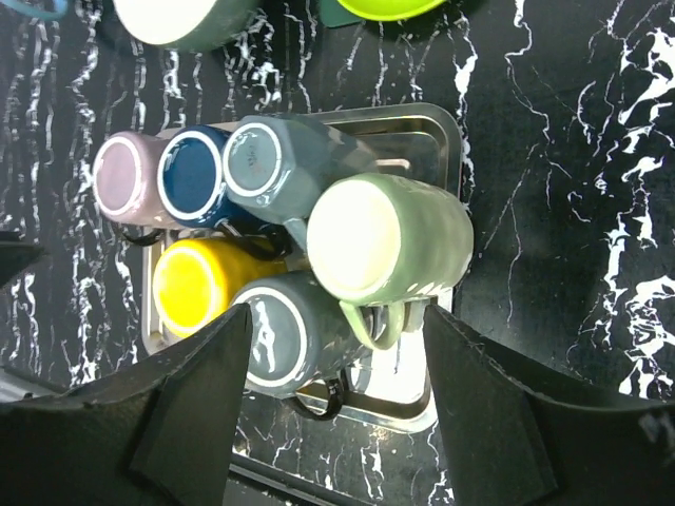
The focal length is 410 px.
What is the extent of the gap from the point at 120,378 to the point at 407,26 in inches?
13.33

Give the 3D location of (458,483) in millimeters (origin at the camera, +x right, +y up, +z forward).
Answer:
(29, -57, 103)

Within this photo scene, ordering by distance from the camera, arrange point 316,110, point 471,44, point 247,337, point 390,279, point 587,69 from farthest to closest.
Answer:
point 316,110
point 471,44
point 587,69
point 390,279
point 247,337

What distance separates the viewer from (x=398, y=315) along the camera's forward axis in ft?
1.032

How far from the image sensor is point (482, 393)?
0.278 feet

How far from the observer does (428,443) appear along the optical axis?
1.082ft

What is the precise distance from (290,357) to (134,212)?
7.82 inches

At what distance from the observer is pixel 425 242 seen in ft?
0.785

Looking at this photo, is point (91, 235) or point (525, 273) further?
point (91, 235)

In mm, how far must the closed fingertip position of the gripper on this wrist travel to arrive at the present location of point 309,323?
131

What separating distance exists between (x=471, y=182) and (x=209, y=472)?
0.884 feet

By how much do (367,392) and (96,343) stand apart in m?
0.385

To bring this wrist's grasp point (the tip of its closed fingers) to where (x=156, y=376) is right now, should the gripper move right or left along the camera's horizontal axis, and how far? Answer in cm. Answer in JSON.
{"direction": "left", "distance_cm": 3.5}

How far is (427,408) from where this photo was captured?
31.9cm

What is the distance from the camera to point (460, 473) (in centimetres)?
10.1

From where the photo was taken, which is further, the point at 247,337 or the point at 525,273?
the point at 525,273

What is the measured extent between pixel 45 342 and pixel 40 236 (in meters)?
0.152

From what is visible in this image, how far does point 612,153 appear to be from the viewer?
26.7 centimetres

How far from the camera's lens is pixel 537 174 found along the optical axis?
288mm

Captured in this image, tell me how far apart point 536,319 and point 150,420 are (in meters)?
0.280

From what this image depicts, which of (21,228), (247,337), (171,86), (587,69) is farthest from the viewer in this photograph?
(21,228)

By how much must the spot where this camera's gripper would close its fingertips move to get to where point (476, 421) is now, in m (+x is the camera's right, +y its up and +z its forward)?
(0.031, -0.016, -0.060)

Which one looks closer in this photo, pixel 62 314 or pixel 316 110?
pixel 316 110

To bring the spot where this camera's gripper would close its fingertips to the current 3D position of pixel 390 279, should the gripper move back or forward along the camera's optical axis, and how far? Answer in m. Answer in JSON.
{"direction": "forward", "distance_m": 0.087}

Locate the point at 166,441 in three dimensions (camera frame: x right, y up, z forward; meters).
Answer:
(-0.032, -0.034, 0.075)

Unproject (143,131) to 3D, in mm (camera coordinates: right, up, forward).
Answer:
(-231, 148, 478)

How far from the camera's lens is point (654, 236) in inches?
10.13
